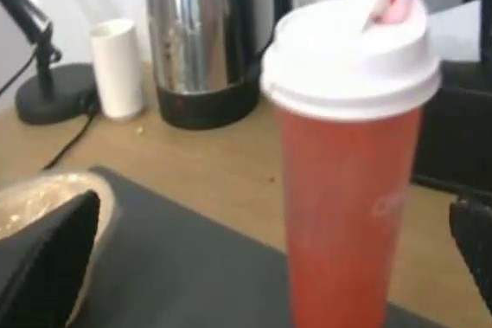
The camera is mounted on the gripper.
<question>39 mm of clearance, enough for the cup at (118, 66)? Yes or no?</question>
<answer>No</answer>
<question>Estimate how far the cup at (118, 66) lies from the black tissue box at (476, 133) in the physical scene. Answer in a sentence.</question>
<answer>The distance of the black tissue box at (476, 133) from the cup at (118, 66) is about 457 mm.</answer>
